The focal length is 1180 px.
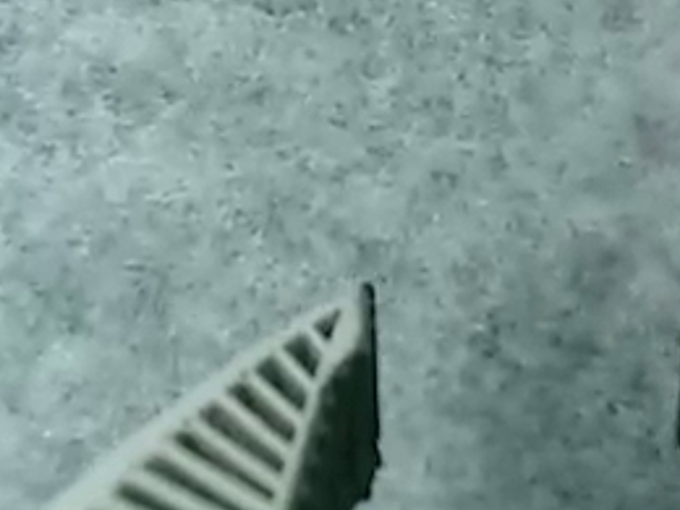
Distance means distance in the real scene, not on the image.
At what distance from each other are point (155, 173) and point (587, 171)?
0.061 meters

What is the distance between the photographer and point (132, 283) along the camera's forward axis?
0.169 m

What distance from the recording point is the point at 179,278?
16.8 cm

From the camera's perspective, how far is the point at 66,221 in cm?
17.2

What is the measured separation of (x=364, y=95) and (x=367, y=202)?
0.016m

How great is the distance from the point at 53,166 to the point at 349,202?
4.2cm

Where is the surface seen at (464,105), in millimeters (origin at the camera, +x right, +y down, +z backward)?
(17, -21, -165)

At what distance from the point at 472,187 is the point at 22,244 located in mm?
63

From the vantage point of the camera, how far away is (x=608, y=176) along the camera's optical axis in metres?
0.161

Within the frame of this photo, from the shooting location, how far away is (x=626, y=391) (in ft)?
0.511

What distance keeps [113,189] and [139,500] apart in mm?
80

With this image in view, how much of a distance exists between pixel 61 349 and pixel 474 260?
0.187 ft

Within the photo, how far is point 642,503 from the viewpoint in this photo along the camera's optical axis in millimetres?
154

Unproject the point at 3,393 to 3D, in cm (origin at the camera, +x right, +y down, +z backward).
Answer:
(-4.4, 1.8, -16.9)

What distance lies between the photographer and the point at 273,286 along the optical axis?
6.52 inches

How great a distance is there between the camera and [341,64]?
169 mm

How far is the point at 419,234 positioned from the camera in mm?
164

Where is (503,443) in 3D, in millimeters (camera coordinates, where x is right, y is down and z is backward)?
(22, 25, -157)
